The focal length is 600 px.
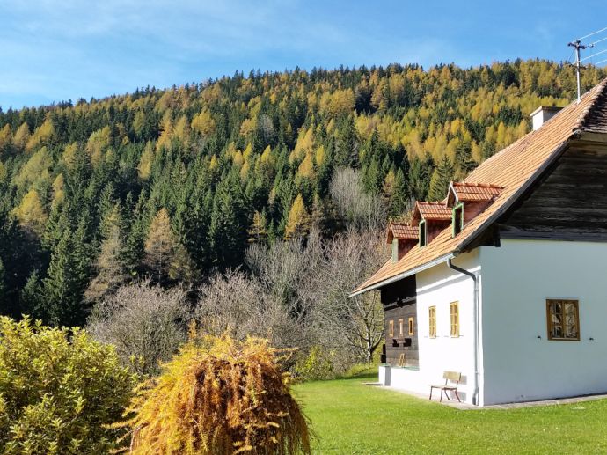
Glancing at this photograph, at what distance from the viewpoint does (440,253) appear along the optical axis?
1767 cm

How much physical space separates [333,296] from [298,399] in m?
34.5

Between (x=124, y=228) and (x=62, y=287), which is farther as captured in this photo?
(x=124, y=228)

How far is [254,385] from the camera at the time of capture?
6016 mm

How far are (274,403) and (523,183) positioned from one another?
38.4 ft

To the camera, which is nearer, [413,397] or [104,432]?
[104,432]

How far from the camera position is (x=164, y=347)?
3184 cm

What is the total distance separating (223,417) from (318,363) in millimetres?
27708

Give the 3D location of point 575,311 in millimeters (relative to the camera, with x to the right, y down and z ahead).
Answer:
(7193, 2231, 15953)

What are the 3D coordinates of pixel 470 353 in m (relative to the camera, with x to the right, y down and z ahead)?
(4.44, 3.35, 16.08)

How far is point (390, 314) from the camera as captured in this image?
2578 cm

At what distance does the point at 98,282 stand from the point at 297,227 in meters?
21.6

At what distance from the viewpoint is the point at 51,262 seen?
62.3 m

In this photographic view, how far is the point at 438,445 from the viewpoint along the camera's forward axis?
34.2 ft

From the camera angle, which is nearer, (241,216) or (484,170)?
(484,170)

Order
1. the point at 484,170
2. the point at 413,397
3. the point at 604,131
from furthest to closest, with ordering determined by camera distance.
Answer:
the point at 484,170 → the point at 413,397 → the point at 604,131

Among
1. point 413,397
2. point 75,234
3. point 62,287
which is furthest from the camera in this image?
point 75,234

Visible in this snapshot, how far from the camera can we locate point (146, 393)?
261 inches

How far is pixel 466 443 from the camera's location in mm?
10547

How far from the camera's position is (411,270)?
19.6m

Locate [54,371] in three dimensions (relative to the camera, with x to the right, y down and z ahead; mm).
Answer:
(-2996, 1733, 7254)

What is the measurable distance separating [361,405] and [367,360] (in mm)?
21563

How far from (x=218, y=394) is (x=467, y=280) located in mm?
11672
